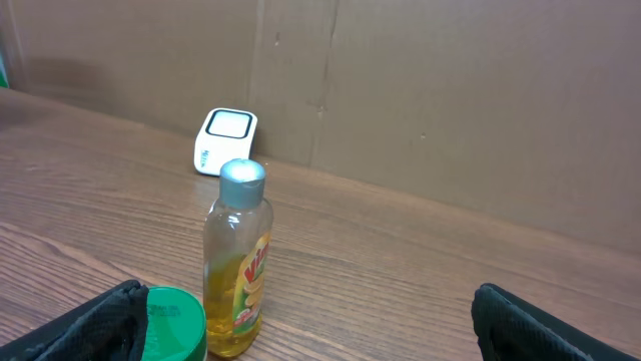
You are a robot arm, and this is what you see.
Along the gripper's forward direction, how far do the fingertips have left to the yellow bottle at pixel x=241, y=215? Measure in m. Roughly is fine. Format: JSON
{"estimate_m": 0.12}

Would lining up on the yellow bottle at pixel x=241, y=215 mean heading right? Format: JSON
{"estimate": false}

